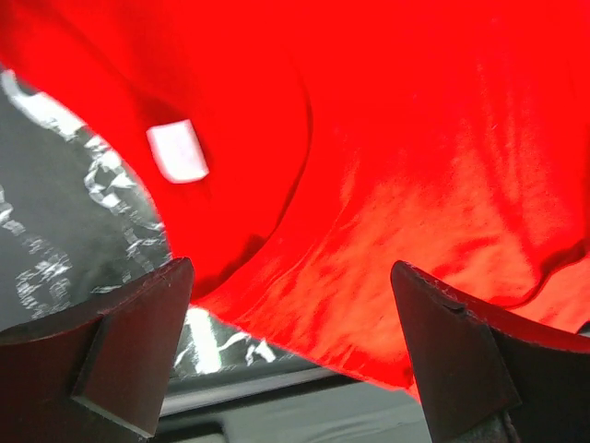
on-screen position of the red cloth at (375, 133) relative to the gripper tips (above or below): Above
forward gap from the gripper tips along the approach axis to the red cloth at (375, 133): 0.07 metres
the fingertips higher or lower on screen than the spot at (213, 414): Higher
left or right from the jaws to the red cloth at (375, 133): Right
